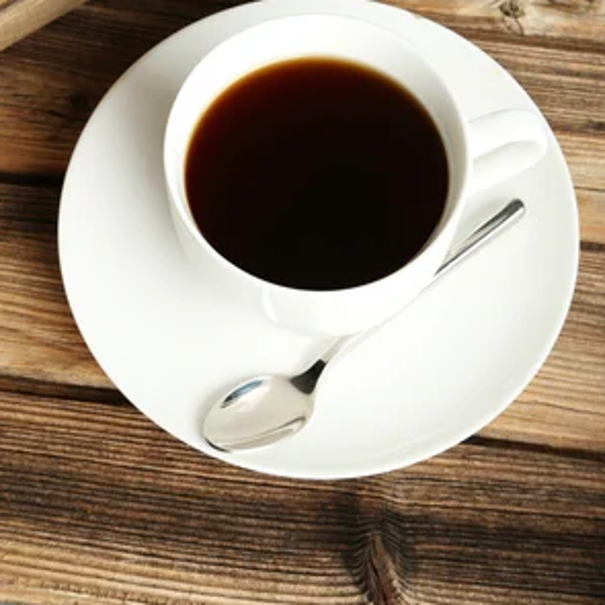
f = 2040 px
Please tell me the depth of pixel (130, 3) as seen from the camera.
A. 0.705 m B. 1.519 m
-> A
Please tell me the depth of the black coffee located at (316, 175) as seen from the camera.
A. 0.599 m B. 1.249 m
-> A
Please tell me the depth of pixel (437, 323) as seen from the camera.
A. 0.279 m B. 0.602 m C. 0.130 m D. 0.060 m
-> B
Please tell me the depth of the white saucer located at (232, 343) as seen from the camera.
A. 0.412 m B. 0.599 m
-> B
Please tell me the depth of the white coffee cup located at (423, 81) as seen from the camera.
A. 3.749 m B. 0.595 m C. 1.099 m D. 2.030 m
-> B
